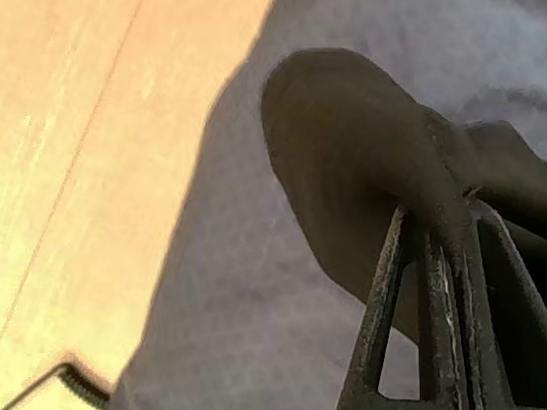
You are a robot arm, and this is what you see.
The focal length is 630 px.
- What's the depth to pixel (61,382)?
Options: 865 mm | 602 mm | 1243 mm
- 865 mm
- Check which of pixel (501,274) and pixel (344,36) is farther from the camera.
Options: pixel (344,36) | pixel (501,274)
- pixel (344,36)
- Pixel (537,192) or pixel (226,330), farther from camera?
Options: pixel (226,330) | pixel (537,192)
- pixel (226,330)
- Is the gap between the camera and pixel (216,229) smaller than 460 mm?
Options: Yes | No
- Yes
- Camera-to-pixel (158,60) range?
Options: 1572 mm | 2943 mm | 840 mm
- 840 mm
